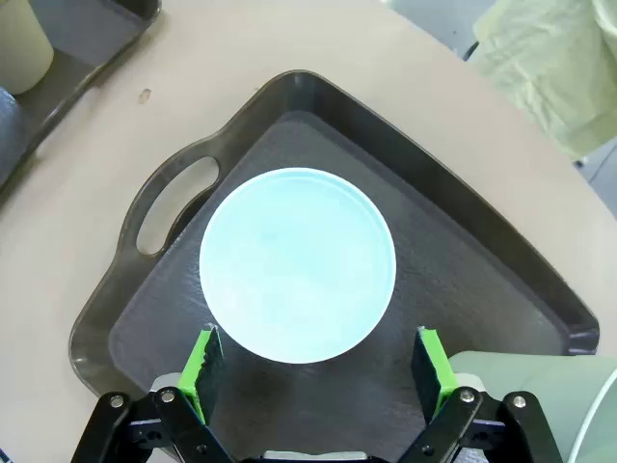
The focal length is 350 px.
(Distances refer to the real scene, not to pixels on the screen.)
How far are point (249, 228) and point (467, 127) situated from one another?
8.73 inches

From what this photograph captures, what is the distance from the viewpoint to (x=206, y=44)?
26.7 cm

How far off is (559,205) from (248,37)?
0.342m

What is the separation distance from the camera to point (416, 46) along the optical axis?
0.295 metres

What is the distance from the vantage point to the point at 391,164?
266 mm

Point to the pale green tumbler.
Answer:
(539,391)

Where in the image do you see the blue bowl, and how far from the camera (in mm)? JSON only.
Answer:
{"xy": [297, 265], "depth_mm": 198}

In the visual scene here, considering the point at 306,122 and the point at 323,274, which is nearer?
the point at 323,274

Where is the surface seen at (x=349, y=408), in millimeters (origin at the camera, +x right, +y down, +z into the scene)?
(27, 125, 238)

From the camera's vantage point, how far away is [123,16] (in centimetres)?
25.9

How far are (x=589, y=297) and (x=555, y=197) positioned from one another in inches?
4.48

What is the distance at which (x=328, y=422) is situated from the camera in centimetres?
23.4

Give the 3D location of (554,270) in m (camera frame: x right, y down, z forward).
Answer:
(0.210, 0.027, 0.252)

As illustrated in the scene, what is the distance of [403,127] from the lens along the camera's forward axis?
0.278 metres

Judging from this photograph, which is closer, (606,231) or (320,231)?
(320,231)

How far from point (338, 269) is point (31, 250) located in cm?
25.0

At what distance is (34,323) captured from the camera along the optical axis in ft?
0.708

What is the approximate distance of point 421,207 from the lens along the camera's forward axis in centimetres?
26.8

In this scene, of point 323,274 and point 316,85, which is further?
point 316,85
